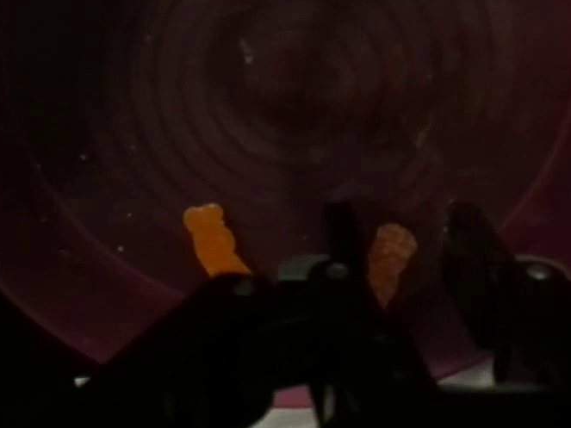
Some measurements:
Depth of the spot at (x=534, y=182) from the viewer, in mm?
It's 178 millimetres away.
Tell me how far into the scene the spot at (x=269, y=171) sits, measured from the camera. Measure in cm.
Somewhere near 17.5 centimetres.
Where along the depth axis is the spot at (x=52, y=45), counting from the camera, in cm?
It's roughly 15.6 centimetres from the lens.
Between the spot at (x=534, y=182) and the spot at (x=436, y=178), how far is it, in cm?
Straight line: 2.8 centimetres.
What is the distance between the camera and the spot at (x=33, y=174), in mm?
Roughly 172 millimetres from the viewpoint.
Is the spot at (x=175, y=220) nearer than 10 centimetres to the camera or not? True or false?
false
